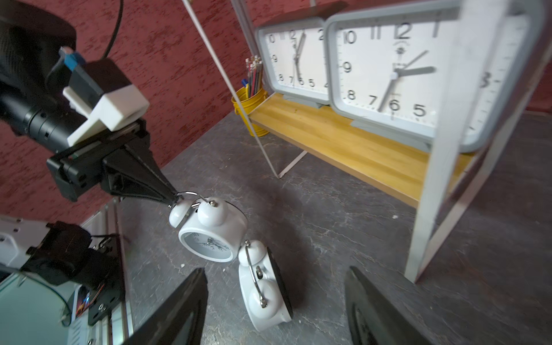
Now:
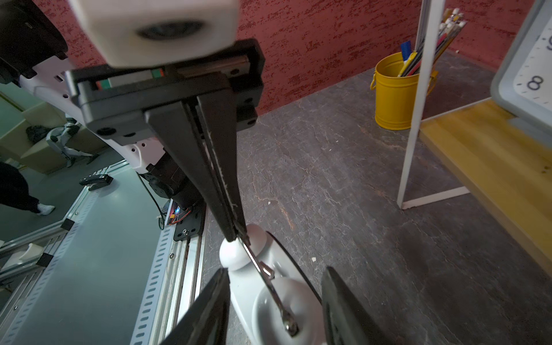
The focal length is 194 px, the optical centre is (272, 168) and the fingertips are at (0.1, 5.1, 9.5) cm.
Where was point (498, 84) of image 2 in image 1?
[271, 83]
